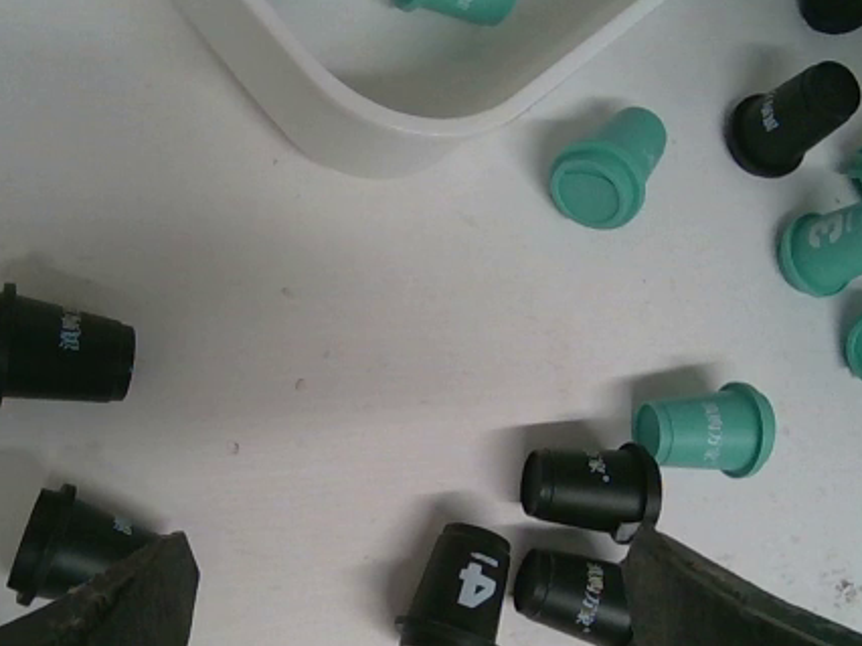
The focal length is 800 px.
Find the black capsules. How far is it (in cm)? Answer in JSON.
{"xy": [456, 590], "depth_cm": 26.1}
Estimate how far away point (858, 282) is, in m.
0.348
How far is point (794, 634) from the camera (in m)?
0.086
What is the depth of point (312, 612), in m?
0.269
